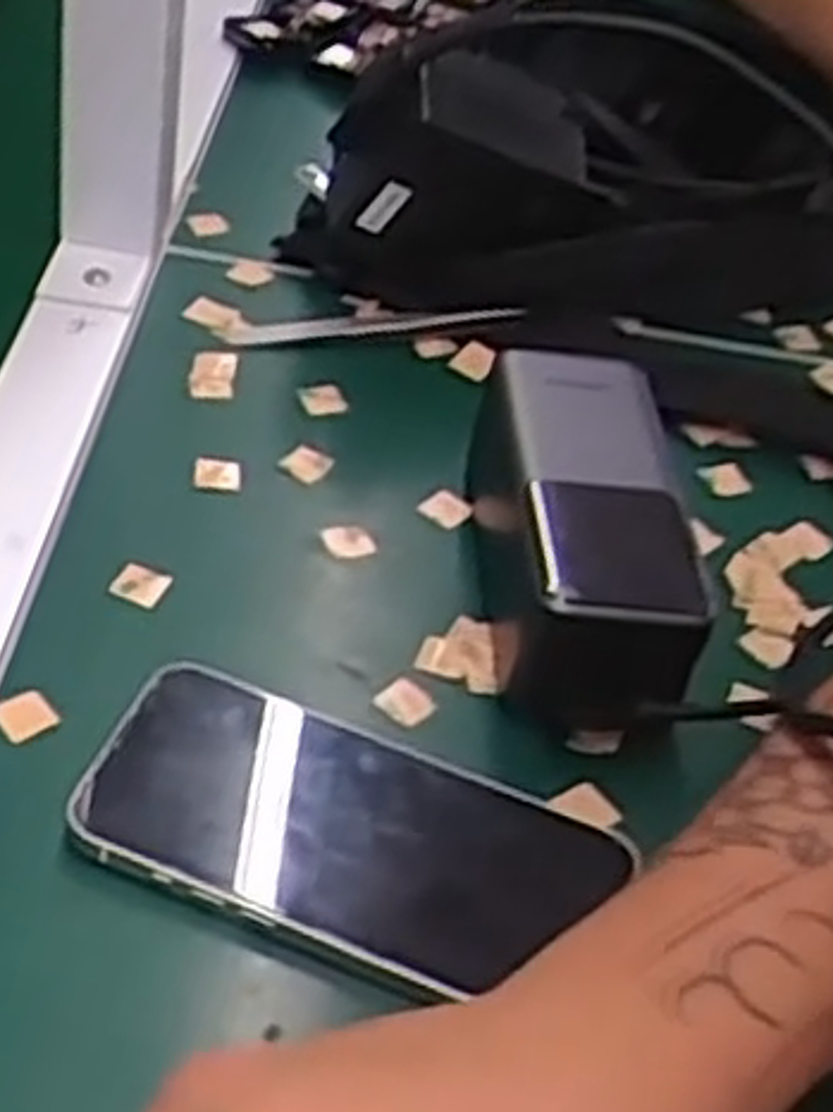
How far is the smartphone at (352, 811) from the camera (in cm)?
42.2
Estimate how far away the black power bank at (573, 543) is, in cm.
49.0
